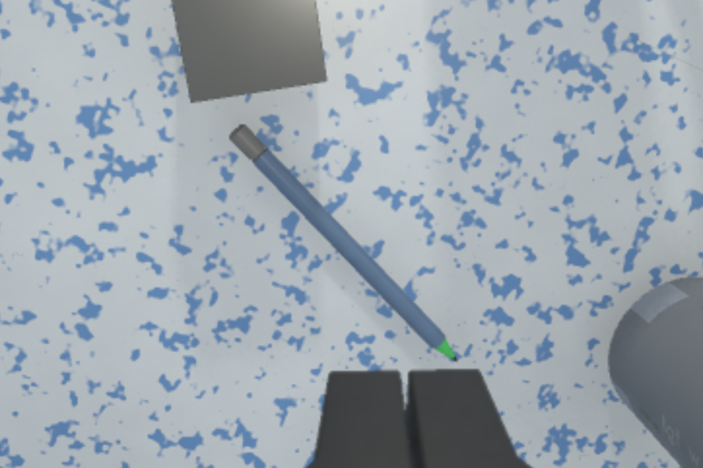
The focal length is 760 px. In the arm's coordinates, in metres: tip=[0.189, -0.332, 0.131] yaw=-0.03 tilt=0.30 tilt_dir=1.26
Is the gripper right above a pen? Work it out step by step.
Pen: pixel (340, 239)
Spot straight below the gripper: (310, 142)
Error right in the image ~ 0.010 m
Error up in the image ~ -0.037 m
Image right, in the arm's axes = (cos(yaw), sin(yaw)) = (cos(-0.03), sin(-0.03)) = (1.000, -0.030)
Image up, in the arm's axes = (-sin(yaw), cos(yaw)) = (0.030, 1.000)
Move = error right * image right + error up * image up = 0.010 * (1.000, -0.030) + (-0.037) * (0.030, 1.000) = (0.009, -0.037) m
New position = tip + move = (0.189, -0.332) + (0.009, -0.037) = (0.198, -0.369) m
Distance to move = sqrt(0.009**2 + (-0.037)**2) = 0.038 m
Lined up (within 0.02 m)? 0.038 >= 0.02, so no
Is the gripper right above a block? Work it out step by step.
Block: pixel (247, 20)
Spot straight below the gripper: (310, 142)
Error right in the image ~ -0.021 m
Error up in the image ~ 0.047 m
Image right, in the arm's axes = (cos(yaw), sin(yaw)) = (cos(-0.03), sin(-0.03)) = (1.000, -0.030)
Image up, in the arm's axes = (-sin(yaw), cos(yaw)) = (0.030, 1.000)
Move = error right * image right + error up * image up = -0.021 * (1.000, -0.030) + 0.047 * (0.030, 1.000) = (-0.020, 0.048) m
New position = tip + move = (0.189, -0.332) + (-0.020, 0.048) = (0.169, -0.284) m
Distance to move = sqrt((-0.020)**2 + 0.048**2) = 0.052 m
Lined up (within 0.02 m)? 0.052 >= 0.02, so no
